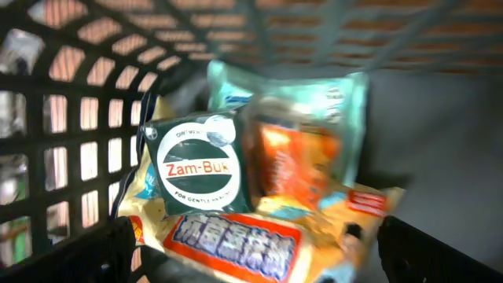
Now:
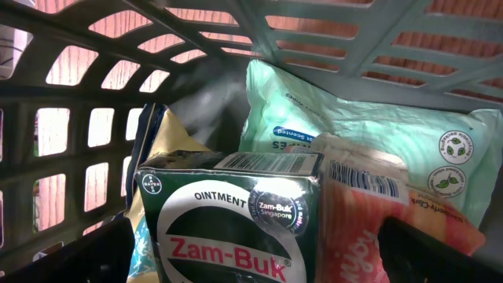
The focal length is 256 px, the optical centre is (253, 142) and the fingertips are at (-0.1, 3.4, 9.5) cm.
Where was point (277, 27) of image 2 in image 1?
[216, 37]
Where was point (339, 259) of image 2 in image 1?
[268, 171]
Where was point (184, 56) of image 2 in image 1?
[166, 62]
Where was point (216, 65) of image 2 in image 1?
[188, 69]
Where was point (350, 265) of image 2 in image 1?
[275, 174]
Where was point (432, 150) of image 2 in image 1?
[321, 99]
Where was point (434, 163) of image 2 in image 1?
[324, 106]
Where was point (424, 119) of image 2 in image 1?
[316, 82]
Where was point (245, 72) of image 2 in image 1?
[207, 69]
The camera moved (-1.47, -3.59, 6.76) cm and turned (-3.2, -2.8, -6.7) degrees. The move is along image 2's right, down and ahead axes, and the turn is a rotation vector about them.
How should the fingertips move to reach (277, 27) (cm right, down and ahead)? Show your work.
Match in image 1: (216, 37)
Lens distortion: small
Corrected for the turn = (216, 37) rotated by (3.2, 2.8, 6.7) degrees = (241, 17)
Disparity in x = 241 − 277 = -36 px
Pixels from centre = 241 − 253 = -12 px
Depth = (focal length × move right − pixels from centre × move ahead) / disparity = (256 × (-1.47) − (-12) × 6.76) / (-36) = (-376.32 − (-81.12)) / (-36) = -295.2 / (-36) = 8.2 cm
Right of the camera = (x − centre x) × depth / focal length = (277 − 253) × 8.2 / 256 = 0.8 cm
Down from the camera = (y − centre y) × depth / focal length = (27 − 142) × 8.2 / 256 = -3.7 cm
From the fingertips = (right, down, depth) − fingertips = (0.8, -3.7, 8.2) − (-0.1, 3.4, 9.5) = (0.9, -7.1, -1.3) cm
Between the fingers? no
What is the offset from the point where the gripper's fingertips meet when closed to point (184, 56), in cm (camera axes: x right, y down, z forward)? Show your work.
Match in image 1: (166, 62)
Lens distortion: small
Corrected for the turn = (166, 62) rotated by (3.2, 2.8, 6.7) degrees = (189, 38)
Disparity in y = 38 − 56 = -18 px
Pixels from centre = 38 − 142 = -104 px
Depth = (focal length × move down − pixels from centre × move ahead) / disparity = (256 × (-3.59) − (-104) × 6.76) / (-18) = (-919.04 − (-703.04)) / (-18) = -216 / (-18) = 12.0 cm
Right of the camera = (x − centre x) × depth / focal length = (184 − 253) × 12.0 / 256 = -3.2 cm
Down from the camera = (y − centre y) × depth / focal length = (56 − 142) × 12.0 / 256 = -4.0 cm
From the fingertips = (right, down, depth) − fingertips = (-3.2, -4.0, 12.0) − (-0.1, 3.4, 9.5) = (-3.1, -7.4, 2.5) cm
Between the fingers? no
